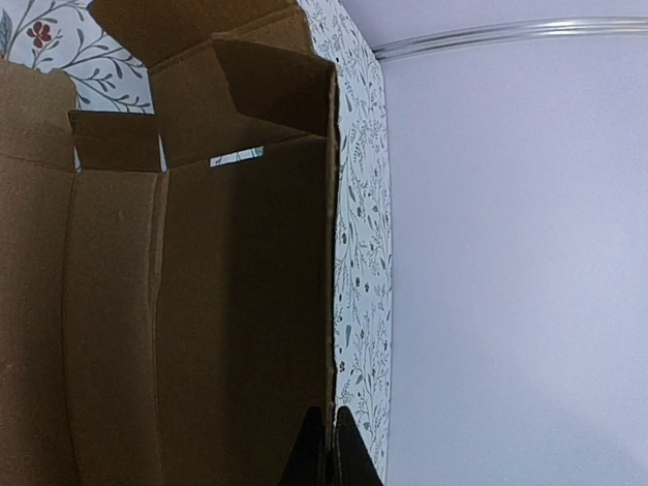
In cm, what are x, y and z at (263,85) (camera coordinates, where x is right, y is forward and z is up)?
(-2.2, 11.8, 5.7)

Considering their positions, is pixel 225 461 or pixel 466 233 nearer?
pixel 225 461

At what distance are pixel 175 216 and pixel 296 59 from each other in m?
0.086

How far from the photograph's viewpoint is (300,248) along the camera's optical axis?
12.7 cm

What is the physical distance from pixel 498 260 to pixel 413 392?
0.297m

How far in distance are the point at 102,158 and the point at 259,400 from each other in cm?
13.0

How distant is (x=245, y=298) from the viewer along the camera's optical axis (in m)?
0.133

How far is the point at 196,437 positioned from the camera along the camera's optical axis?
5.20 inches

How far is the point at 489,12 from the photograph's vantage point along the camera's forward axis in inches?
22.96

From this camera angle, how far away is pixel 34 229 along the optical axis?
0.118m

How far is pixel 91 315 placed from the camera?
134 millimetres

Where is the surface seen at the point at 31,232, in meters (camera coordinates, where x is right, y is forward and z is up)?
(-0.127, 0.116, 0.004)

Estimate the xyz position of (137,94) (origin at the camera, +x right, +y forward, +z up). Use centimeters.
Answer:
(-12.1, 19.4, 9.6)

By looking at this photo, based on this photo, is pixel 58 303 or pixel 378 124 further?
pixel 378 124

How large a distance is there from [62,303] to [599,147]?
2.602 ft

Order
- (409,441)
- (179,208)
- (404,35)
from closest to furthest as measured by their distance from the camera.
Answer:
(179,208)
(409,441)
(404,35)

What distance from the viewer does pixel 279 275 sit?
129 millimetres

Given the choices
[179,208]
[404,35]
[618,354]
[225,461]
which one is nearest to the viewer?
[225,461]

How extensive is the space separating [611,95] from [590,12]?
0.201 m

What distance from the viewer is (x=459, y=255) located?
0.627m

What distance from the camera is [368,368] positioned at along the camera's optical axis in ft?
1.755

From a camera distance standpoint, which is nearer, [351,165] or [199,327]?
[199,327]

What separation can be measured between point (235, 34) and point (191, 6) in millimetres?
22
